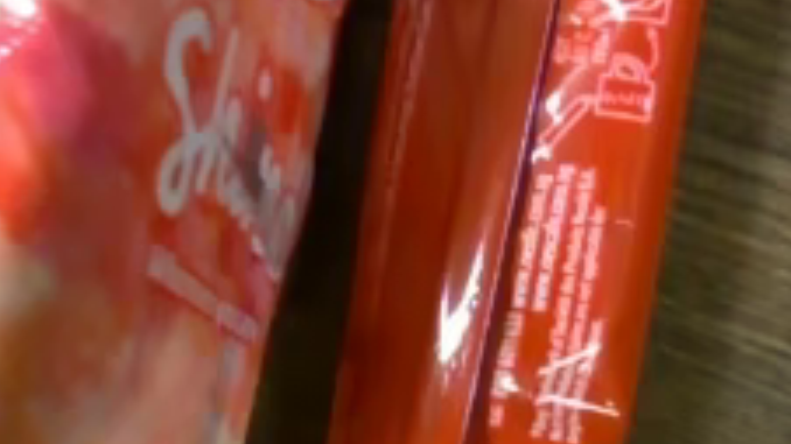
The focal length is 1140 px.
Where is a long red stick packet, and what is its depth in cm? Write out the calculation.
Position in the image: (498, 323)
Endpoints: (360, 263), (650, 309)
Span in the image = sqrt((650 - 360)^2 + (309 - 263)^2) = 294 px
True span ≈ 2.5 cm
Depth = focal length * true span / span in the image = 1140 * 2.5 / 294 = 9.7 cm
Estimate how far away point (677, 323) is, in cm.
10.7
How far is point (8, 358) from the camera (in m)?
0.06
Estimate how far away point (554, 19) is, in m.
0.10
